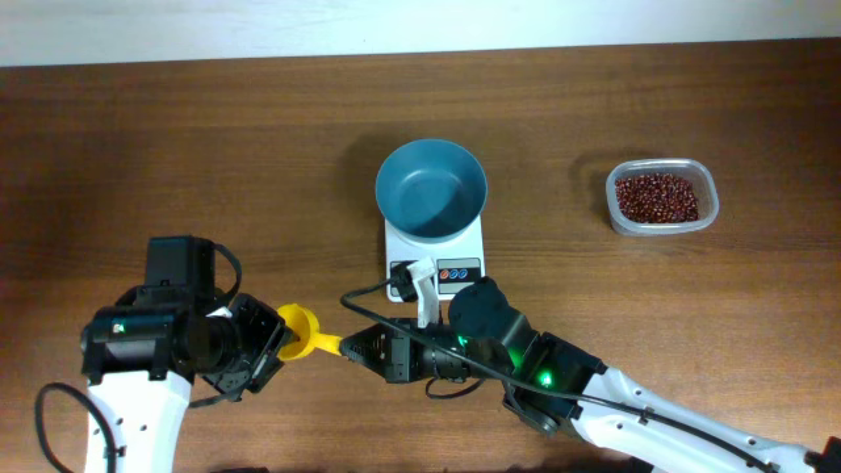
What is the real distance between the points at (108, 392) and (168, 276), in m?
0.122
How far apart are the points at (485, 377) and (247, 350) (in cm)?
24.4
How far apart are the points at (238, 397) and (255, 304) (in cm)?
9.8
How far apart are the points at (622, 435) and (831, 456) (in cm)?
14.6
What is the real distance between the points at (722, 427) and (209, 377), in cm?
49.5
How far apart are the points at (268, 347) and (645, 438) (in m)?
0.376
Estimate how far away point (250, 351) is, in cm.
61.8
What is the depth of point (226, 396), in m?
0.632
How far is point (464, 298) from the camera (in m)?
0.555
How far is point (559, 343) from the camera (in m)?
0.586
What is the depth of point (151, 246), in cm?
54.6
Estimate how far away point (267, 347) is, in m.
0.630
